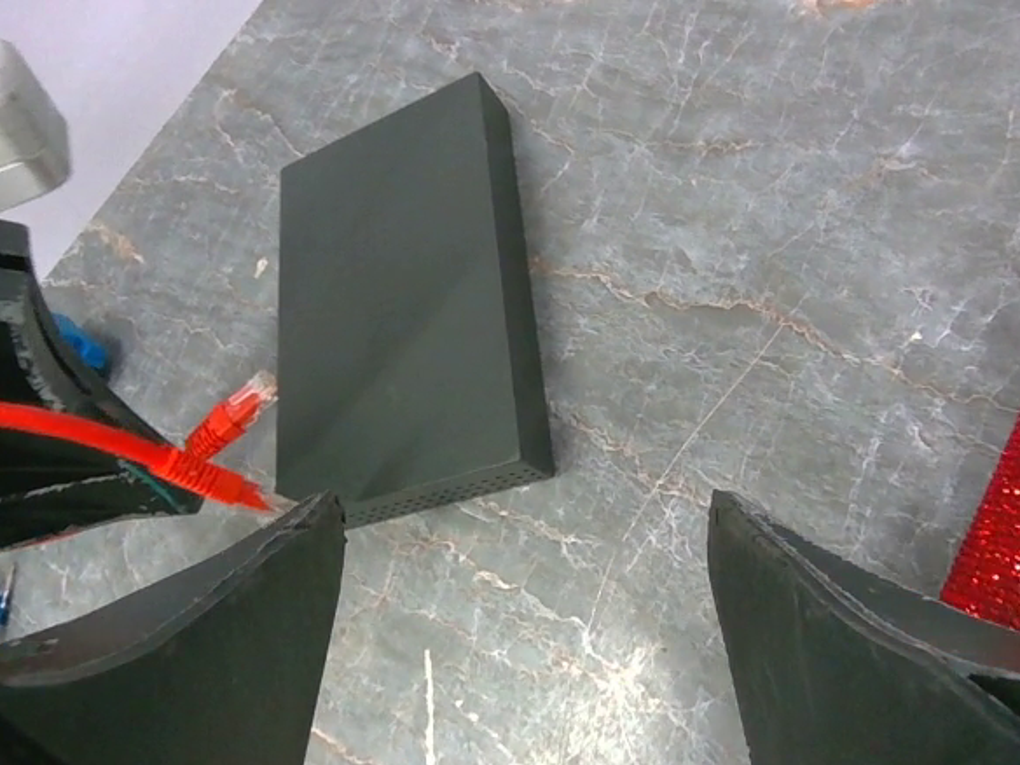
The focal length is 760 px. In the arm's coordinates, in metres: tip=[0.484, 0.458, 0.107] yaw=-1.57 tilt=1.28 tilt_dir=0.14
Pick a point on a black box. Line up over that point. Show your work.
Black box: pixel (413, 420)
Where the gripper would land: (652, 577)
Error right in the image ≈ -0.073 m
Error up in the image ≈ 0.054 m
Image right, in the arm's axes = (cos(yaw), sin(yaw)) = (cos(-1.57), sin(-1.57)) = (0.001, -1.000)
Image up, in the arm's axes = (-sin(yaw), cos(yaw)) = (1.000, 0.001)
Move = error right × image right + error up × image up = -0.073 × (0.001, -1.000) + 0.054 × (1.000, 0.001) = (0.054, 0.073) m
Goal = tip + move = (0.484, 0.458) + (0.054, 0.073) = (0.538, 0.531) m
Length of the move = √(0.054² + 0.073²) = 0.091 m
Lined up already (within 0.02 m)? 0.091 ≥ 0.02, so no
